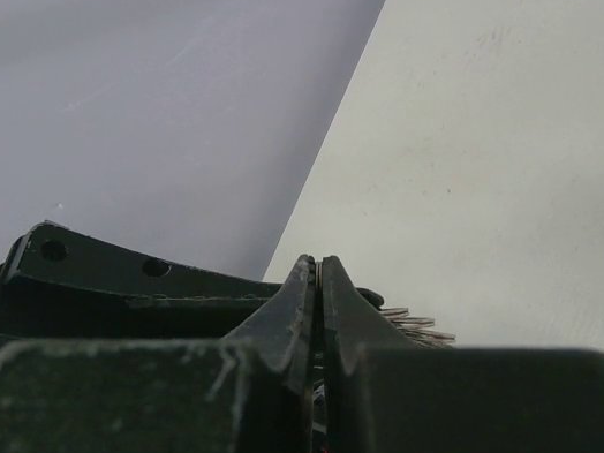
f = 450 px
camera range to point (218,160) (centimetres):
73
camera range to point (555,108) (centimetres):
43
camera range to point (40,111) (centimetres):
59
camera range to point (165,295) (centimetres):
15
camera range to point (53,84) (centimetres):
59
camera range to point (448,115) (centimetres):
54
